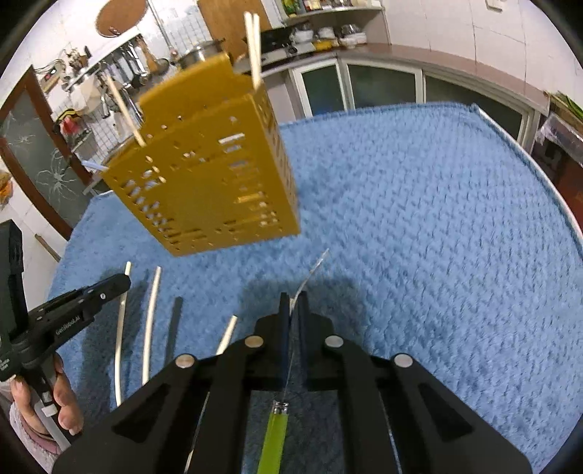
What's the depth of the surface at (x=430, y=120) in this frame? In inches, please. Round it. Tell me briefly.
The range from the camera to the surface at (x=430, y=120) is 11 in.
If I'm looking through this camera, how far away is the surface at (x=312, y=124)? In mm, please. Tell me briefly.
Looking through the camera, the surface at (x=312, y=124) is about 341 mm away.
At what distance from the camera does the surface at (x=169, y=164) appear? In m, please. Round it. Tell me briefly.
The surface at (x=169, y=164) is at a depth of 0.14 m.
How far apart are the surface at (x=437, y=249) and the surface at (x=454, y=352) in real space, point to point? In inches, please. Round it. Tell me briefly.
Between the surface at (x=437, y=249) and the surface at (x=454, y=352), the distance is 3 in.
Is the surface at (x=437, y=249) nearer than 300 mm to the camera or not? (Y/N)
Y
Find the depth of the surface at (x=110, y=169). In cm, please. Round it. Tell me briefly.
In this image, the depth of the surface at (x=110, y=169) is roughly 14 cm.
